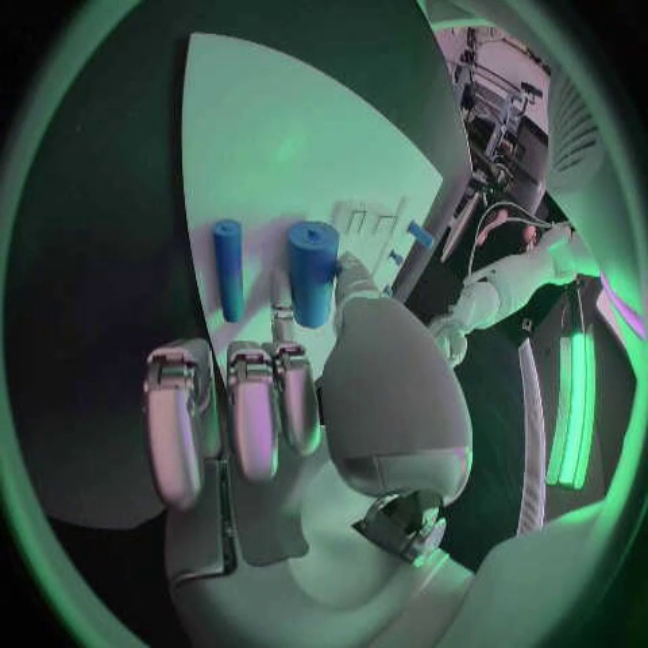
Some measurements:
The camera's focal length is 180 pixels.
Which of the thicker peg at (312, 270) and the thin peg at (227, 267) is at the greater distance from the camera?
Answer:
the thicker peg
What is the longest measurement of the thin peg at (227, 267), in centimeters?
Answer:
4.8 centimeters
